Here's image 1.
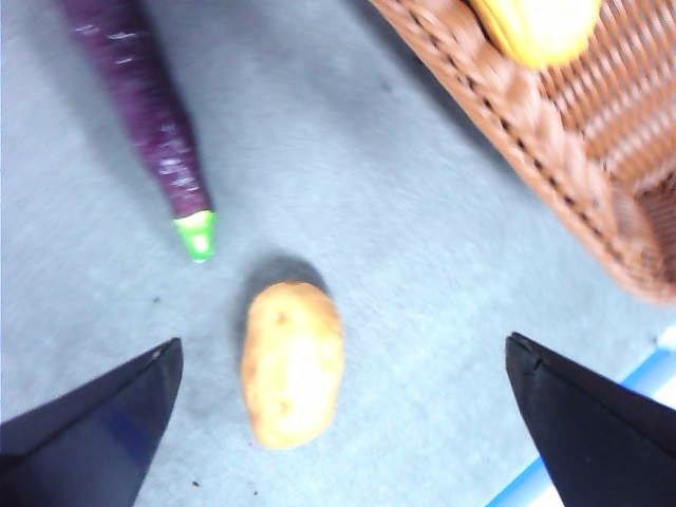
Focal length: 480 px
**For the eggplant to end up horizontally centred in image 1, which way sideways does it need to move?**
right

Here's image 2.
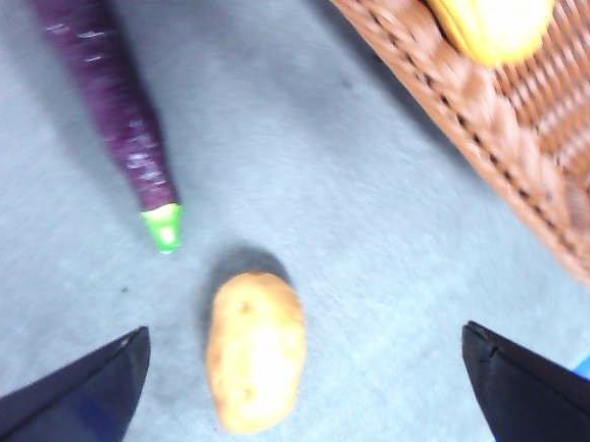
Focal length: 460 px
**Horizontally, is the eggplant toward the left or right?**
left

